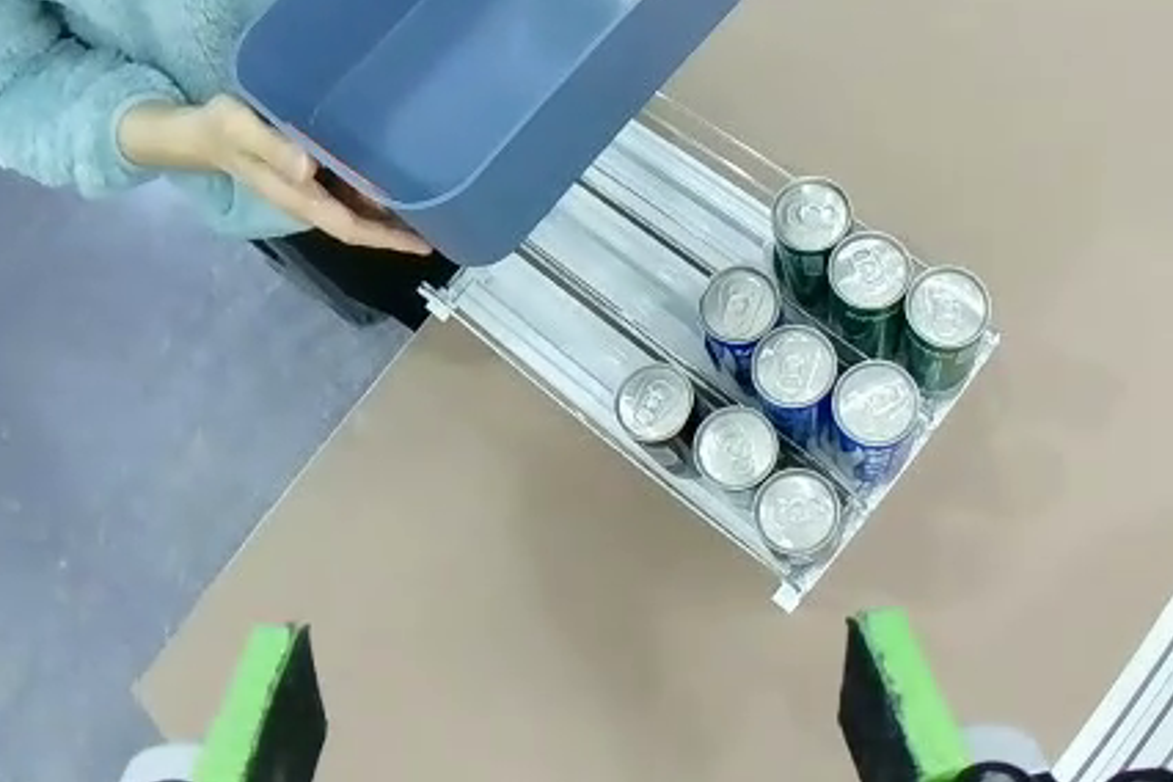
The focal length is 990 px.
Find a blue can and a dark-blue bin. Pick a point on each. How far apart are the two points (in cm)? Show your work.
Blue can: at (794, 359), depth: about 58.0 cm
Dark-blue bin: at (497, 17), depth: about 61.4 cm
Gap across the image: about 28.3 cm
Depth gap = 61.4 - 58.0 = 3.4 cm
Total distance = sqrt(gap across the image^2 + depth gap^2) = sqrt(28.3^2 + 3.4^2) = 28.5 cm
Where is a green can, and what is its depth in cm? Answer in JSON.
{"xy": [813, 216], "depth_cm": 60.6}
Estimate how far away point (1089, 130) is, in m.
0.713
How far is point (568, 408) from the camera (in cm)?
75.6
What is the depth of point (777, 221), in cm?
61.3
